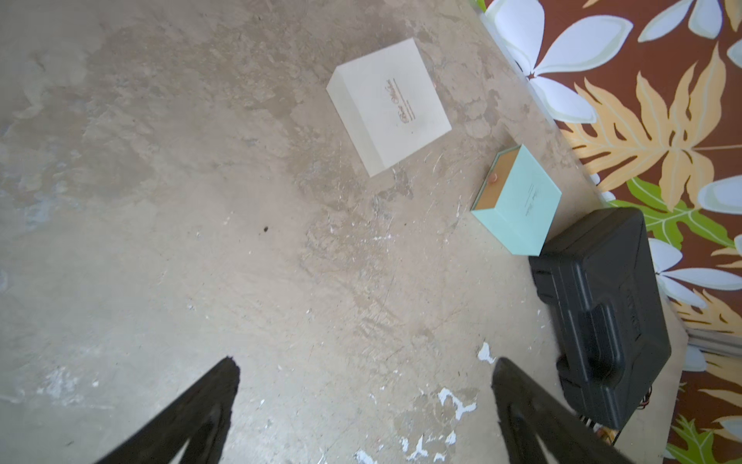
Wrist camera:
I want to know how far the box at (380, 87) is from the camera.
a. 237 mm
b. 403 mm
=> a.
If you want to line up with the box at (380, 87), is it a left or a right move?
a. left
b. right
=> b.
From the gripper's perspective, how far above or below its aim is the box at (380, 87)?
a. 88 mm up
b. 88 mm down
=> a.
